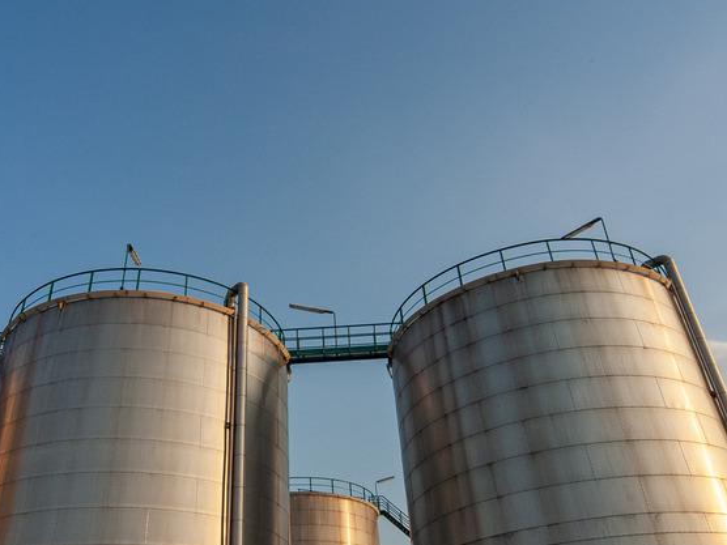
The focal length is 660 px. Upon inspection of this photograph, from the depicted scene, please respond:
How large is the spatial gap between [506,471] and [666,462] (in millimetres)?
3644

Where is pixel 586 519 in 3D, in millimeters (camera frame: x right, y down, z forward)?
(5041, 5640, 15071)

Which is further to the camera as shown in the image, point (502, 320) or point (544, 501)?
point (502, 320)

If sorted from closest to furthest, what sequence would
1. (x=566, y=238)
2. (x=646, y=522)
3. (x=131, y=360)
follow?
(x=646, y=522), (x=131, y=360), (x=566, y=238)

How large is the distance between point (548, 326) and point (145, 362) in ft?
35.9

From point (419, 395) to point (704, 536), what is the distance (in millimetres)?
8055

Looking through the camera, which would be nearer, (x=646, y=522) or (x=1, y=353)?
(x=646, y=522)

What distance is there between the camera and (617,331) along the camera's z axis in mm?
18097

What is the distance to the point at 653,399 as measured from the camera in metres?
16.9

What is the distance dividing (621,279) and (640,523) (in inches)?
279

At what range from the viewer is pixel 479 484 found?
16919 millimetres

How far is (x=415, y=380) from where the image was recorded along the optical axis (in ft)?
66.9

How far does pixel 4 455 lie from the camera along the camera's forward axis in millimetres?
16523

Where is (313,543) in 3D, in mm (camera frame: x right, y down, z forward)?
(-2618, 14071, 33395)

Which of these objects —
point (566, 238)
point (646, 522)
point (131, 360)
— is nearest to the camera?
point (646, 522)

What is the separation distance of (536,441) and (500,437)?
0.96 m

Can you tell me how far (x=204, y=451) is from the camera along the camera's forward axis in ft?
55.4

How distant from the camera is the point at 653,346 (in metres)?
18.1

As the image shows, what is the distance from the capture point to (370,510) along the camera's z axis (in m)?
37.2

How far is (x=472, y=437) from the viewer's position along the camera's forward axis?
1758 cm

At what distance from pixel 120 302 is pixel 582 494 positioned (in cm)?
1314

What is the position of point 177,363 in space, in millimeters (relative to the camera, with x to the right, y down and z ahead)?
(-5154, 2551, 17875)
